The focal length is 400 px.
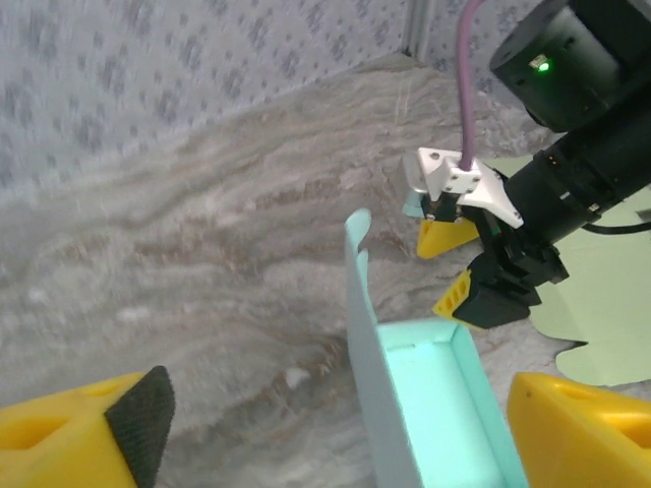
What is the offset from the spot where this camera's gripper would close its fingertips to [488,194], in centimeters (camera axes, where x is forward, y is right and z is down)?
(16.1, 10.0, -6.7)

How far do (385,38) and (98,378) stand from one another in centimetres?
78.8

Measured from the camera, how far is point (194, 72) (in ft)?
1.97

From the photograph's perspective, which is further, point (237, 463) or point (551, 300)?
point (551, 300)

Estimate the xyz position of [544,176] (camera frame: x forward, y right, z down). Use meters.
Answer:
(0.259, 0.140, -0.045)

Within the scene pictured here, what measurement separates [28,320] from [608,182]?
1.677 ft

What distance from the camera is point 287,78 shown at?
0.72 metres

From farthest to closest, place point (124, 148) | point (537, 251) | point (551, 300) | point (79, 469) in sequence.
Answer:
point (124, 148) > point (551, 300) > point (537, 251) > point (79, 469)

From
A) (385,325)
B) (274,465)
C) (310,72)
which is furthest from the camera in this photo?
(310,72)

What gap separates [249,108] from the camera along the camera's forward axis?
0.67 meters

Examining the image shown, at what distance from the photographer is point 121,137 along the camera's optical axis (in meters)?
0.58

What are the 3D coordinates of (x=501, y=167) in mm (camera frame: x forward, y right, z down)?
(567, 245, -110)

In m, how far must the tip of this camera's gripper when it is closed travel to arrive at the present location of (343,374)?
0.29

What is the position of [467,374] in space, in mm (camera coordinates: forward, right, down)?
(359, 124, 117)

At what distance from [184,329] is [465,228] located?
0.28 metres

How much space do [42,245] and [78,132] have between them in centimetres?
17.3

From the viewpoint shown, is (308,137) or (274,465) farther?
(308,137)

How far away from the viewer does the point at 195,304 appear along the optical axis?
0.41 m

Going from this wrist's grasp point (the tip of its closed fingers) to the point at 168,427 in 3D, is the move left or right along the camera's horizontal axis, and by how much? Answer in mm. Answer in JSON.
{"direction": "left", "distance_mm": 39}

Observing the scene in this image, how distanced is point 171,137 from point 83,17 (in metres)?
0.18

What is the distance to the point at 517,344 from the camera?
0.39 metres

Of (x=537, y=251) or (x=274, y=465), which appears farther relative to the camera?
(x=274, y=465)

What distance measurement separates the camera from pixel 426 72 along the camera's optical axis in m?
0.76

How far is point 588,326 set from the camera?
1.263 ft

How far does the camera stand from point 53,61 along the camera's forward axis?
478mm

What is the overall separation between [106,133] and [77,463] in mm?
608

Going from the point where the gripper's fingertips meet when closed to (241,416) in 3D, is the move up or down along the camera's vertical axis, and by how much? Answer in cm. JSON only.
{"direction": "down", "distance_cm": 11.2}
